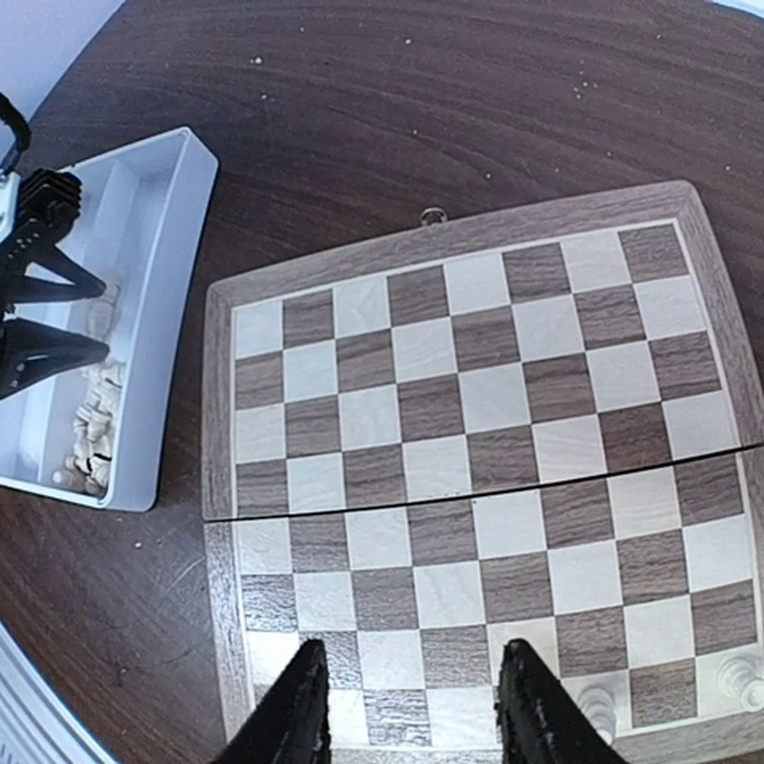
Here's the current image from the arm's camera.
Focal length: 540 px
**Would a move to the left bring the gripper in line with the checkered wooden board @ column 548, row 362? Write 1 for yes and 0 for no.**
0

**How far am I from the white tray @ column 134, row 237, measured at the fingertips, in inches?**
15.5 inches

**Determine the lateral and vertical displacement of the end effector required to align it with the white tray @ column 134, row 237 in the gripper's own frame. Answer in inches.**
left 8.5 inches, up 1.4 inches

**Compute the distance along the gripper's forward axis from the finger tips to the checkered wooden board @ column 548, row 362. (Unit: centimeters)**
16.6 centimeters

